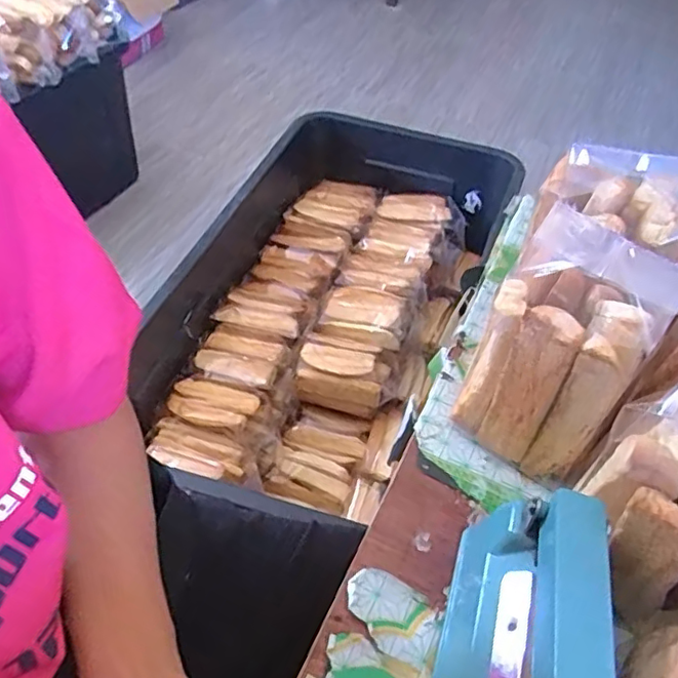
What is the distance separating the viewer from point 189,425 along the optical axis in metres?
0.96

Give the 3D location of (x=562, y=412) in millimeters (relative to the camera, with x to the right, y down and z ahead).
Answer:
(157, 52, 417)

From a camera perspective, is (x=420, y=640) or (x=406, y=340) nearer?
(x=420, y=640)

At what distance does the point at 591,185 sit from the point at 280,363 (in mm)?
680

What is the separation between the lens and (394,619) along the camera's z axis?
0.39 m

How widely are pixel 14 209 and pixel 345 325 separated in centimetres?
88.1

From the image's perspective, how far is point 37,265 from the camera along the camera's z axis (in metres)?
0.27

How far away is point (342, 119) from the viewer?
1.41 meters

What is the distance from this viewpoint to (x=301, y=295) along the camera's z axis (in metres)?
1.17

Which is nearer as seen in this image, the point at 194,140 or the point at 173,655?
the point at 173,655

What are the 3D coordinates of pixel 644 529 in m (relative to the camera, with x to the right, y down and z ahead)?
(0.176, 0.109, 0.332)

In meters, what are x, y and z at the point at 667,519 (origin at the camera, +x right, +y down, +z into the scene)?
(0.178, 0.098, 0.313)

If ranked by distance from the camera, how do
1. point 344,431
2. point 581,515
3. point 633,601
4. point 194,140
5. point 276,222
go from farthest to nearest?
1. point 194,140
2. point 276,222
3. point 344,431
4. point 633,601
5. point 581,515

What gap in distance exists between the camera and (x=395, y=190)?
1.41m

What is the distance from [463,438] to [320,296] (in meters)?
0.71

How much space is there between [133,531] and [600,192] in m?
0.42

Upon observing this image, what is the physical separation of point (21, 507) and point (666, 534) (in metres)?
0.32

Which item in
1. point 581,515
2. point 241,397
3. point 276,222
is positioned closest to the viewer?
point 581,515

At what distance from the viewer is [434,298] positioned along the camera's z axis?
4.256ft

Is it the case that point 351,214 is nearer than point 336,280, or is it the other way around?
point 336,280

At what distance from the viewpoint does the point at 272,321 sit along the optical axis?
3.604 ft

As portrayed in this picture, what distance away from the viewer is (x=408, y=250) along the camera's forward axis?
49.42 inches

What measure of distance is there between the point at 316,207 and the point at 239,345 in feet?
1.44
